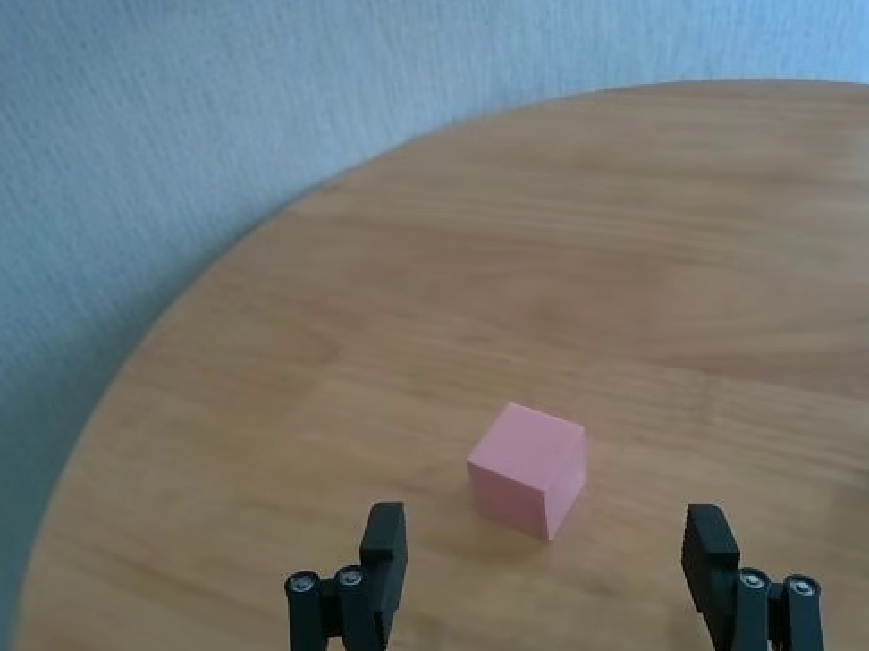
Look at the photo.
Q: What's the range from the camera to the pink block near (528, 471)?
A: About 0.23m
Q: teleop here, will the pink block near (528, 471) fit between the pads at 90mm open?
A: Yes
